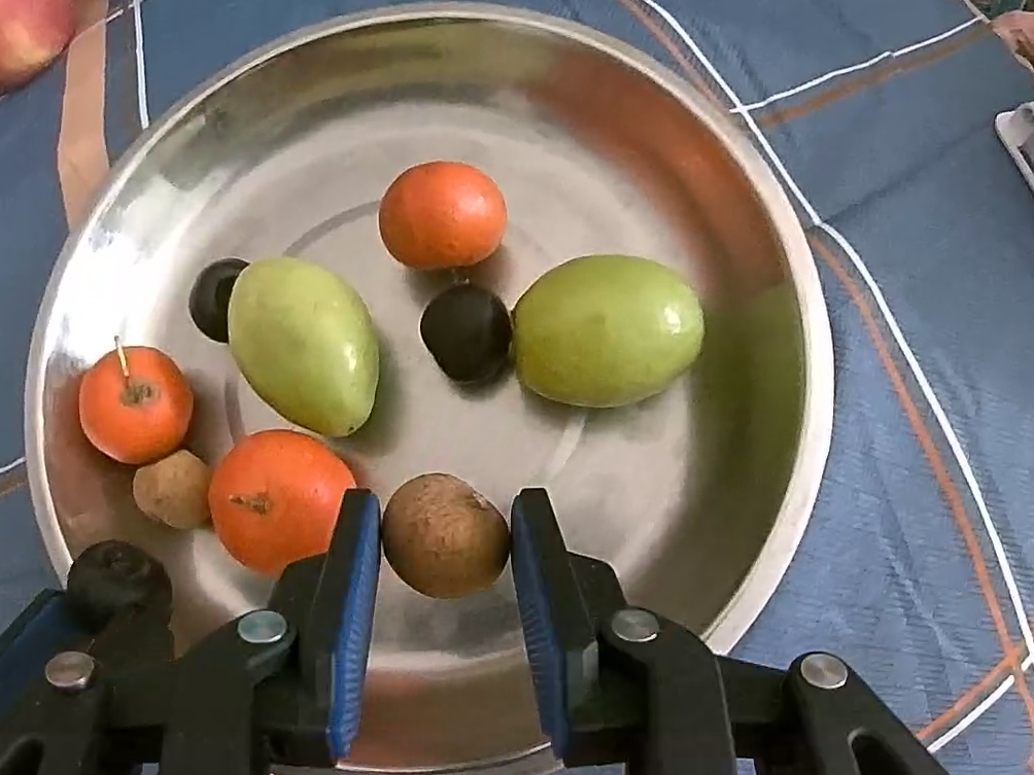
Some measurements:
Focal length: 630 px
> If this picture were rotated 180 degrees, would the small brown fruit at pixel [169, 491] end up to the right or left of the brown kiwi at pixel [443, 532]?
right
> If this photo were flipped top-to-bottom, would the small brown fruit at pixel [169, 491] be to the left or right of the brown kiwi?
left
